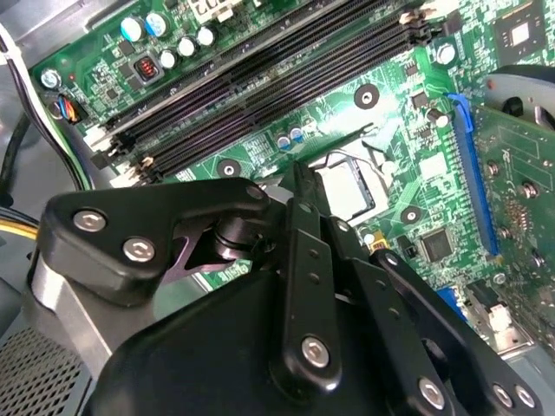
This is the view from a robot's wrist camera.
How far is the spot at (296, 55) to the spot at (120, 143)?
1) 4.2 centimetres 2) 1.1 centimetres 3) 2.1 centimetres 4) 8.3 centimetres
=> 4
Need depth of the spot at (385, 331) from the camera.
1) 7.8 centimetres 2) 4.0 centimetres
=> 1
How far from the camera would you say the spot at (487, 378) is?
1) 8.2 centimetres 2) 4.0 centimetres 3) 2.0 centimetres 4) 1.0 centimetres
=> 1
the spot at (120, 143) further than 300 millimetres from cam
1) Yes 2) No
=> 2
